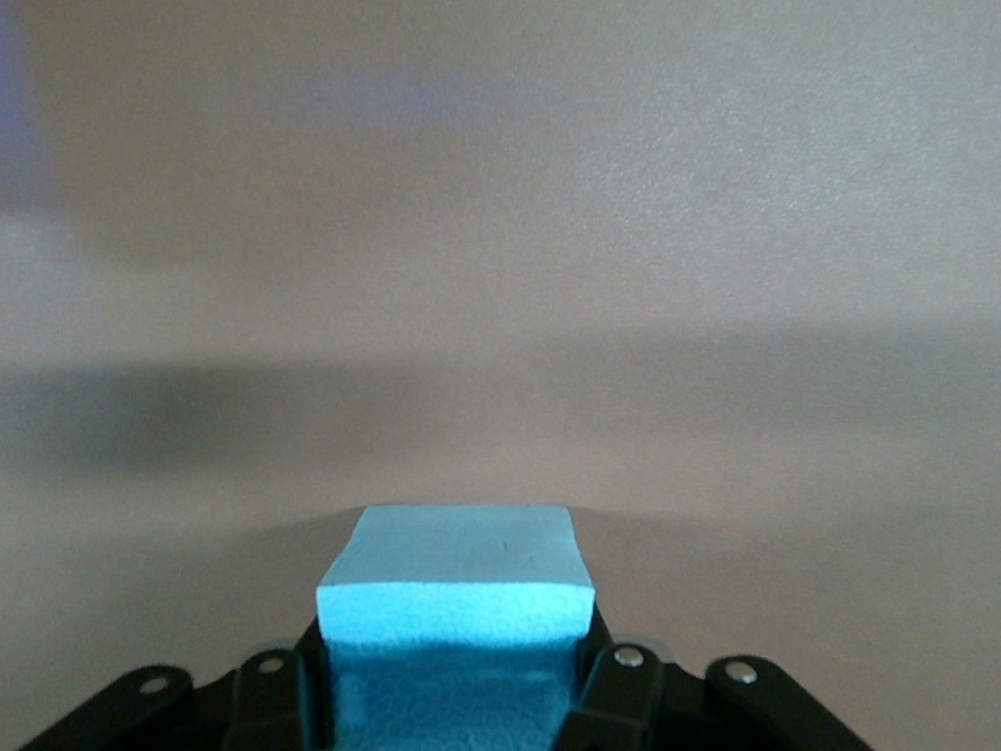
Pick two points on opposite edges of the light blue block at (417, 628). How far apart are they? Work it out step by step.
Actual span ≈ 5.6 cm
Edge pixels: (321, 628), (588, 628)
Span in pixels = 588 − 321 = 267 px
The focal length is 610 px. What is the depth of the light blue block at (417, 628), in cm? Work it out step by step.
Depth = focal length × actual span / span in pixels = 610 × 5.6 / 267 = 12.8 cm
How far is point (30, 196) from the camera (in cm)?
16.6
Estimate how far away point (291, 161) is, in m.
0.165
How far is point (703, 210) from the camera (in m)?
0.167
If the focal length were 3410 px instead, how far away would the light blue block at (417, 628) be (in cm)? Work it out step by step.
Depth = focal length × actual span / span in pixels = 3410 × 5.6 / 267 = 71.5 cm
